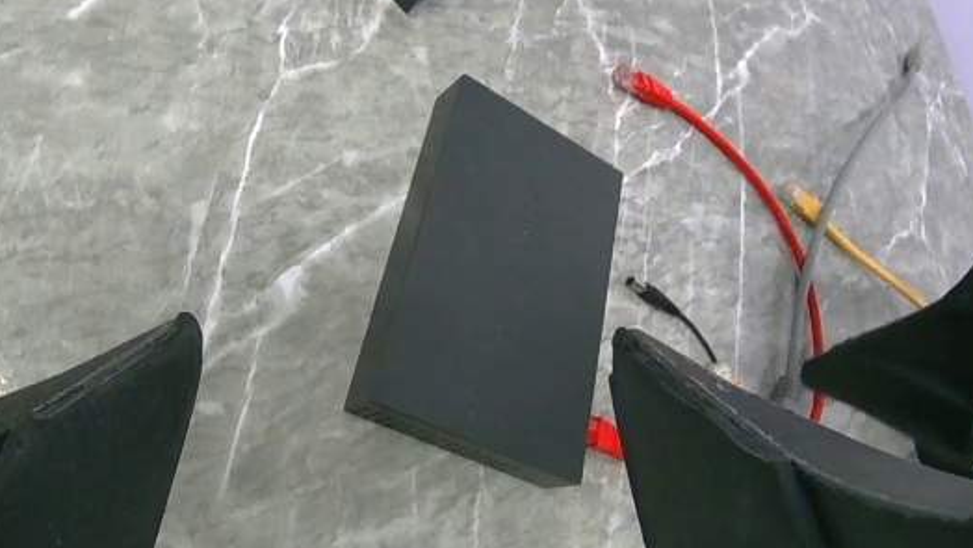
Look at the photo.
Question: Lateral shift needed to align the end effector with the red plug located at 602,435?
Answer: 8.1 centimetres right

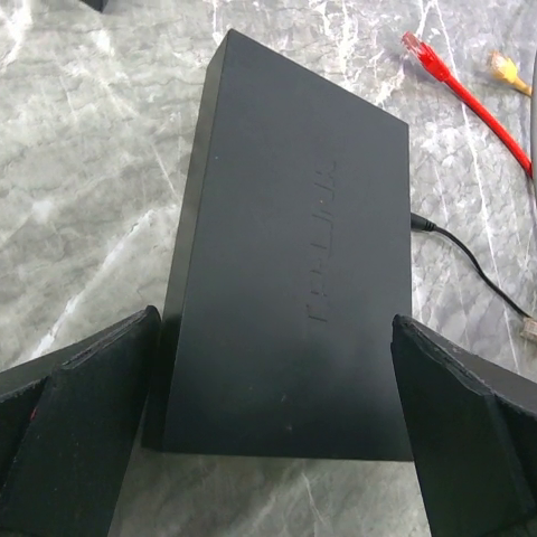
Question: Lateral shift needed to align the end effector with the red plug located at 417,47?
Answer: 8.3 centimetres right

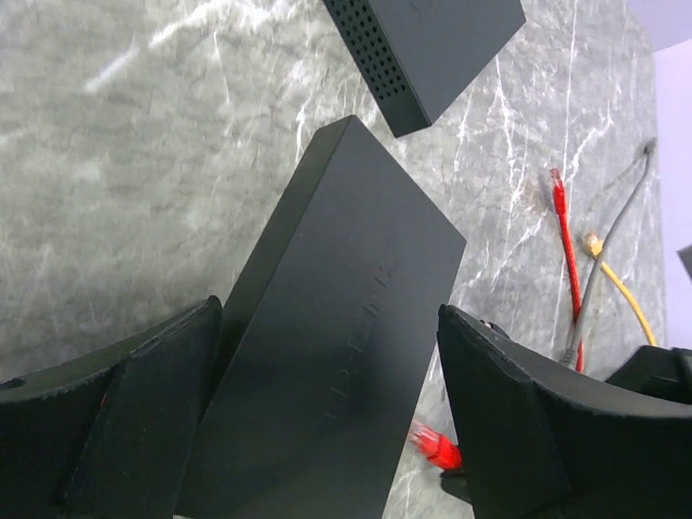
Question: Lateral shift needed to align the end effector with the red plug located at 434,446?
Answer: 5.2 centimetres right

